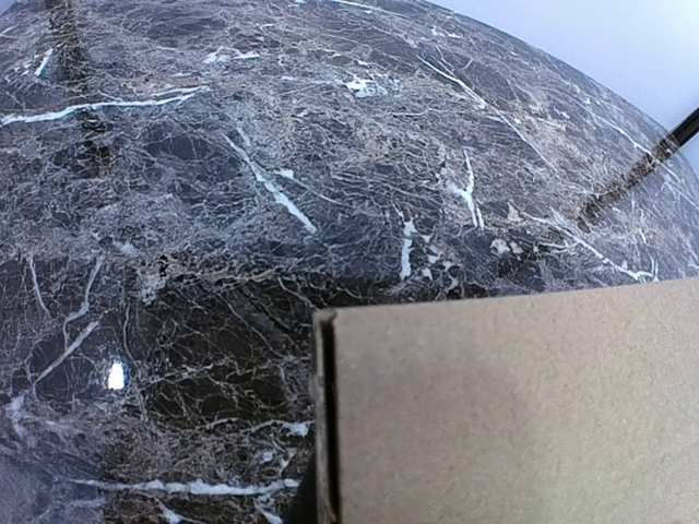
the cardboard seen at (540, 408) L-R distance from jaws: Right by 1 in
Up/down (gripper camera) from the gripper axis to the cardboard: Up
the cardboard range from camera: 2 in
